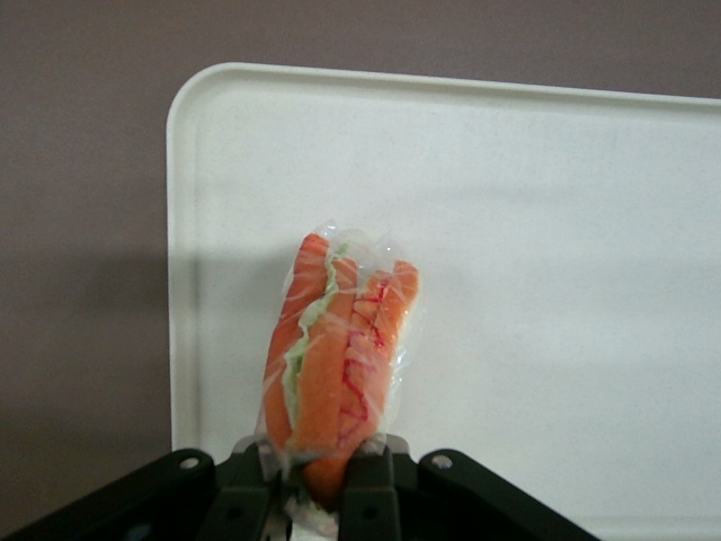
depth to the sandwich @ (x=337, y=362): 13 centimeters
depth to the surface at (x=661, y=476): 27 centimeters
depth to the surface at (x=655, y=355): 26 centimeters
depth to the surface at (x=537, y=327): 25 centimeters
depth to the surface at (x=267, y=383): 13 centimeters
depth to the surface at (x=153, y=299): 23 centimeters
